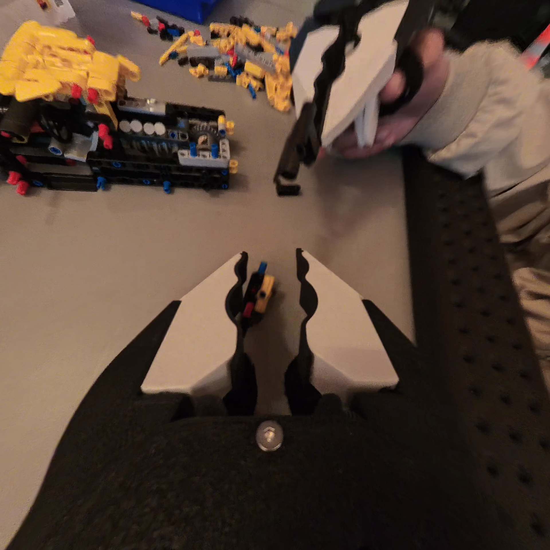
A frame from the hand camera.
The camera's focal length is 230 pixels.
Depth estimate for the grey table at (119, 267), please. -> The grey table at (119, 267) sits about 162 mm away.
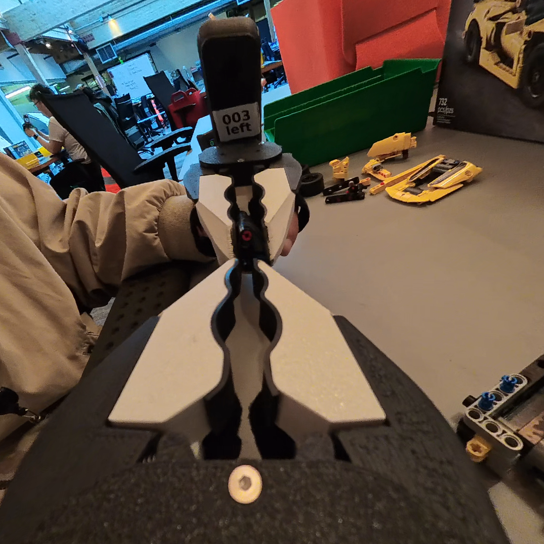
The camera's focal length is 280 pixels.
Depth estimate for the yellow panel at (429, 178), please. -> The yellow panel at (429, 178) sits about 413 mm away.
